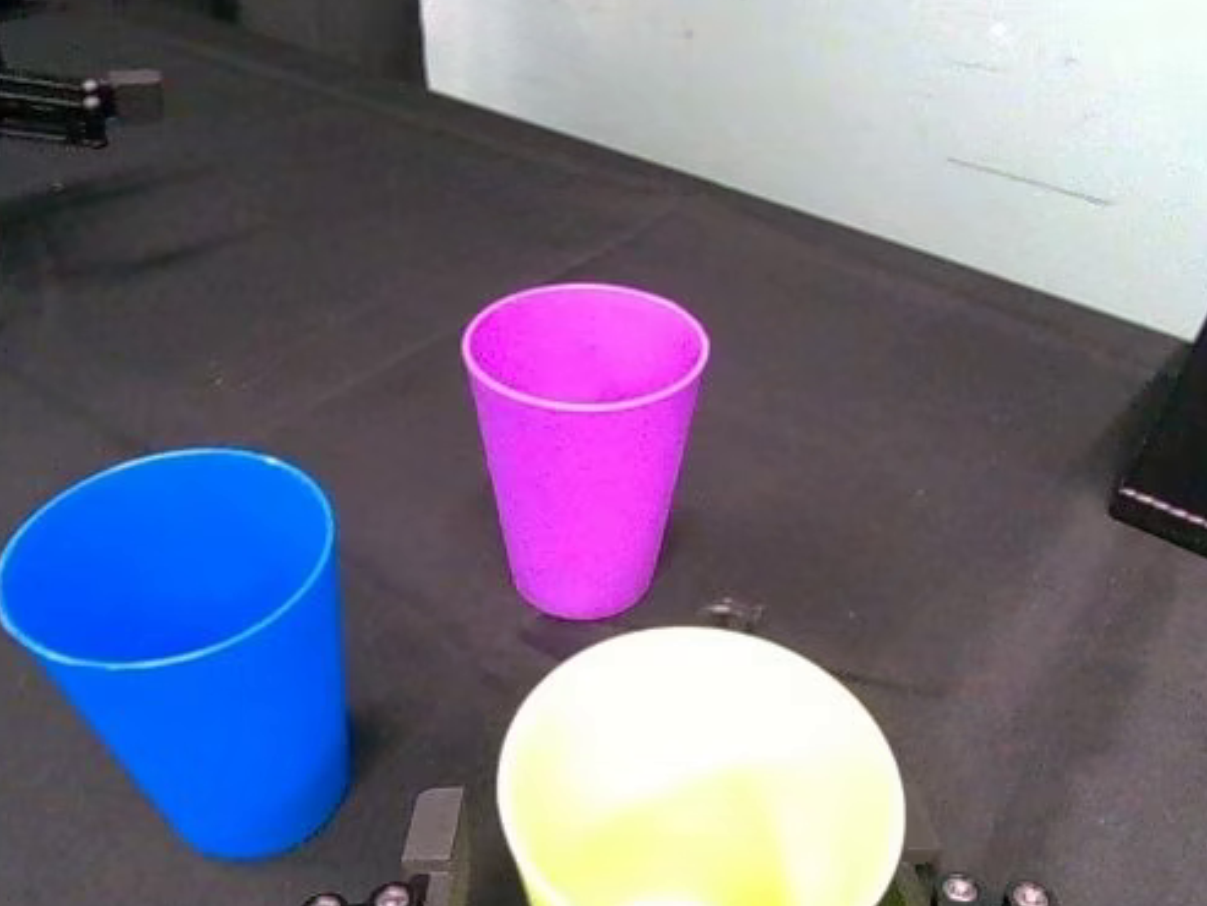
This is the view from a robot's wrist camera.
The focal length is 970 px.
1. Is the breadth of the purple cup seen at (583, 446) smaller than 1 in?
nope
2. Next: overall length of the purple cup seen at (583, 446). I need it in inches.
3.7 in
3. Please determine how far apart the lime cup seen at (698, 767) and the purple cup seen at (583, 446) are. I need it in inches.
3.4 in
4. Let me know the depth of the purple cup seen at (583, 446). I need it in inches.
9.2 in
